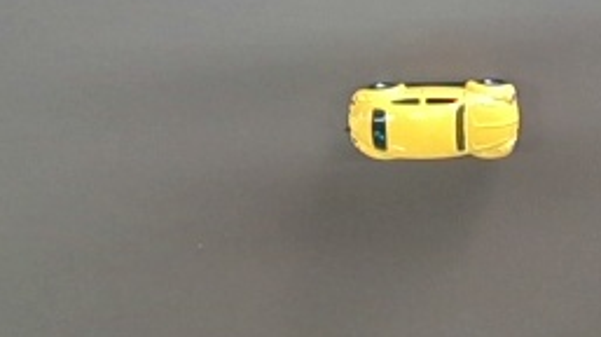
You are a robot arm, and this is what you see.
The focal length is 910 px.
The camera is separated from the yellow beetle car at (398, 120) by 22 in.
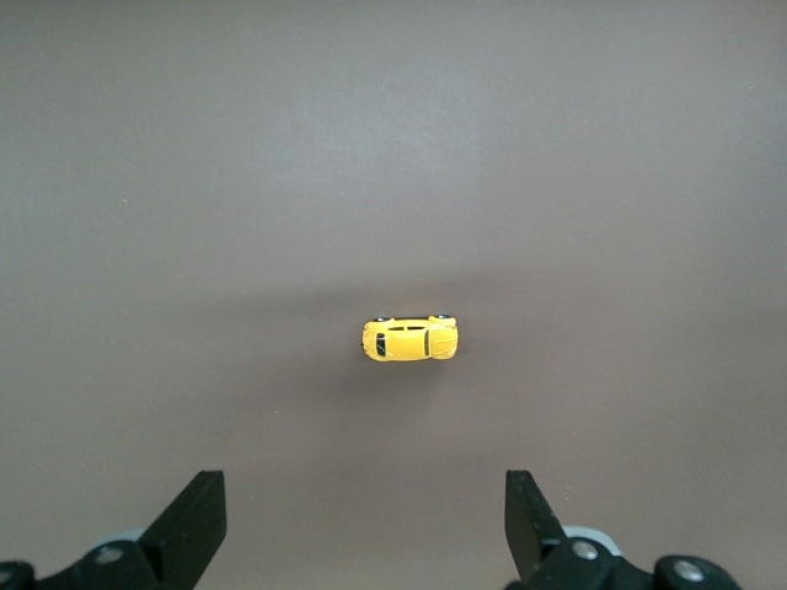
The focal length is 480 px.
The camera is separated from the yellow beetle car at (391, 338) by 20 in.
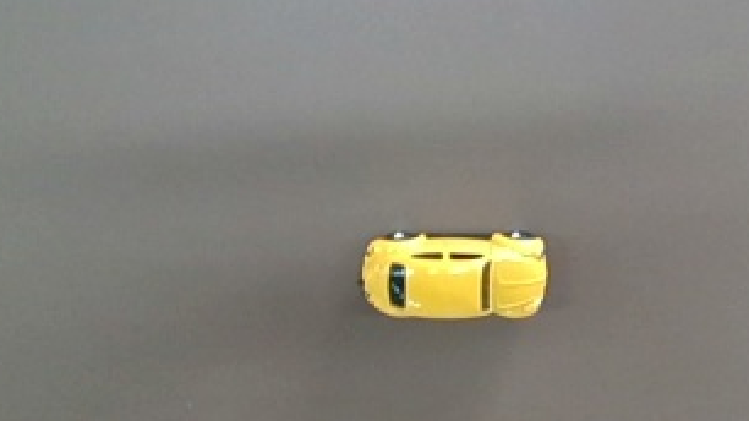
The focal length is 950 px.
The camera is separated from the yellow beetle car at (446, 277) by 21 in.
